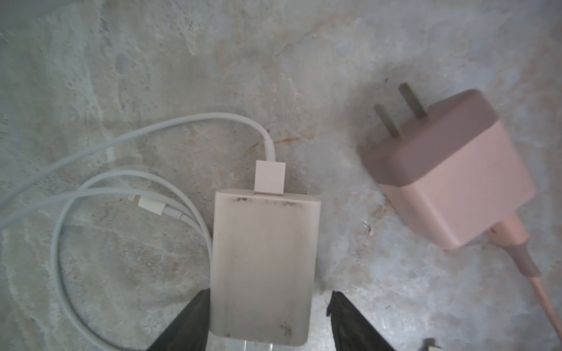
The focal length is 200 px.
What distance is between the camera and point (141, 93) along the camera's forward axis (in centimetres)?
10.7

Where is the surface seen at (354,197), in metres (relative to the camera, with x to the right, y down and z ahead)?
(0.044, 0.006, 0.103)

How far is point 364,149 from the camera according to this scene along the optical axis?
3.99 inches

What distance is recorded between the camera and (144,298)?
11.5 centimetres

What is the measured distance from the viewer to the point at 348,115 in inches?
3.96

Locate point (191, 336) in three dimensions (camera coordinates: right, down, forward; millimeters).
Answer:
(-28, 49, 68)

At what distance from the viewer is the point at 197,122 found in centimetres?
10.6

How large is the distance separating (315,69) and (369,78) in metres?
0.027

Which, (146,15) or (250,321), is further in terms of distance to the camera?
(146,15)

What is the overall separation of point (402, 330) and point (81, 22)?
0.767 ft

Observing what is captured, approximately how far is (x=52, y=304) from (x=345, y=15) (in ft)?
0.740

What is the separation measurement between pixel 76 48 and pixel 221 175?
0.102 metres

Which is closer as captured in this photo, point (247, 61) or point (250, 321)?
point (250, 321)

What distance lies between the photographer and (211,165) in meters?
0.107

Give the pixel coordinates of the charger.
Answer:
(264,243)

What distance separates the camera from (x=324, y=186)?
104 millimetres

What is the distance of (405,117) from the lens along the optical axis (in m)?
0.099
